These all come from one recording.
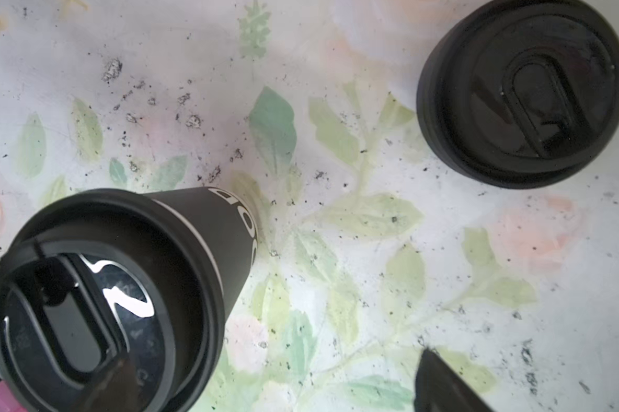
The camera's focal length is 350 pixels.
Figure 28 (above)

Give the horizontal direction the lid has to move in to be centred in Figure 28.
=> left
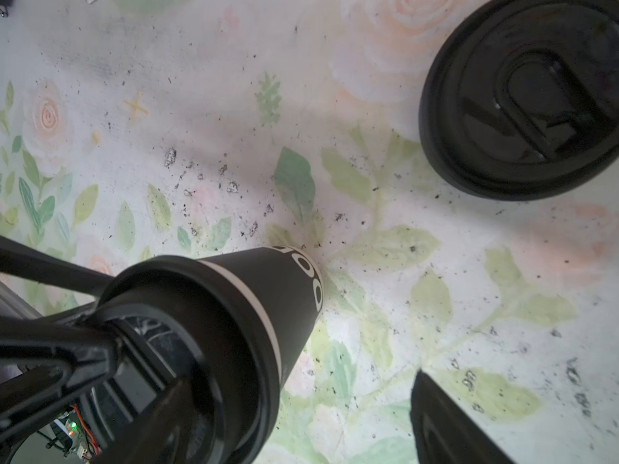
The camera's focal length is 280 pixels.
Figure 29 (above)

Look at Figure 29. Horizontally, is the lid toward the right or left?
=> right
